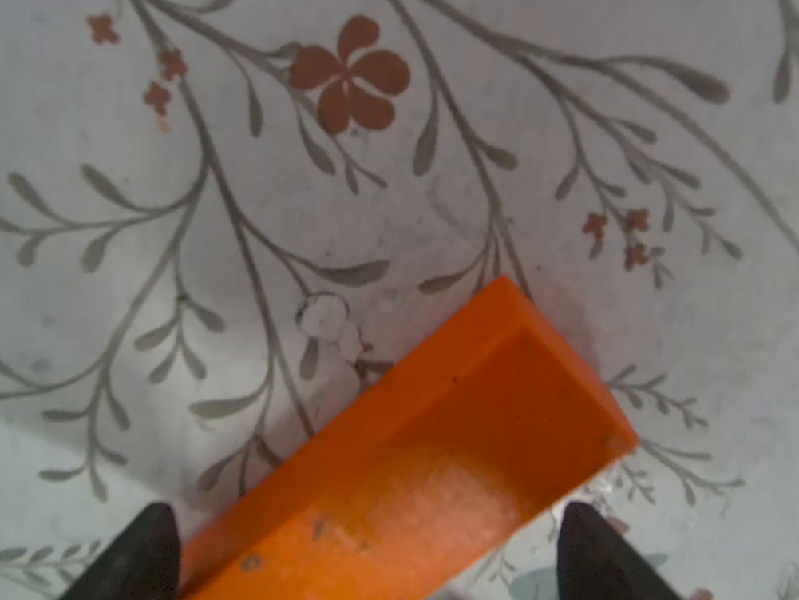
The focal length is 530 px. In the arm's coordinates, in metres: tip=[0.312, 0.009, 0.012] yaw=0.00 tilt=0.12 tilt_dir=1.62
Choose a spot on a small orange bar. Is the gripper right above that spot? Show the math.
Small orange bar: pixel (490, 422)
Going straight down, the gripper lands at: (378, 529)
Gap right in the image: about 0.017 m
Gap up in the image: about 0.028 m
Image right, in the arm's axes = (cos(yaw), sin(yaw)) = (cos(0.00), sin(0.00)) = (1.000, 0.000)
Image up, in the arm's axes = (-sin(yaw), cos(yaw)) = (0.000, 1.000)
Move = gap right * image right + gap up * image up = 0.017 * (1.000, 0.000) + 0.028 * (0.000, 1.000) = (0.017, 0.028) m
New position = tip + move = (0.312, 0.009) + (0.017, 0.028) = (0.329, 0.037) m
Length of the move = sqrt(0.017^2 + 0.028^2) = 0.033 m
Lined up (within 0.02 m)? 0.033 >= 0.02, so no
